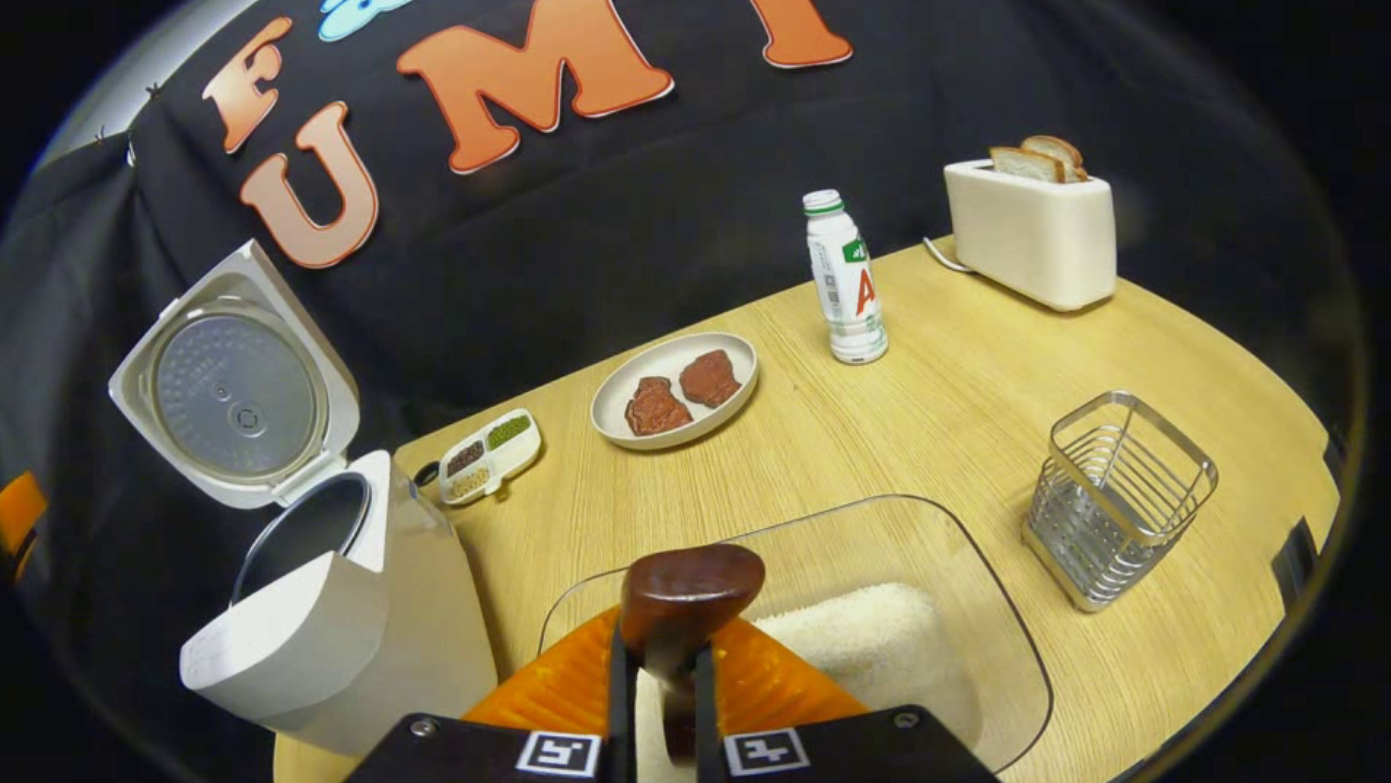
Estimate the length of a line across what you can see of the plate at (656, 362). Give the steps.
True size ≈ 20.9 cm
Edge pixels: (592, 424), (757, 362)
Apparent size = √((757 − 592)² + (424 − 362)²) = 176 px
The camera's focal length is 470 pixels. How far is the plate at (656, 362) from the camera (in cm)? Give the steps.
Distance = focal length × true size ÷ apparent size = 470 × 20.9 ÷ 176 = 55.8 cm
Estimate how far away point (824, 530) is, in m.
0.311
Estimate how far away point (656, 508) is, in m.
0.414
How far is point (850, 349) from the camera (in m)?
0.450
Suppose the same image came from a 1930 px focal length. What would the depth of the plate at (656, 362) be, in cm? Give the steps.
Distance = focal length × true size ÷ apparent size = 1930 × 20.9 ÷ 176 = 229.2 cm
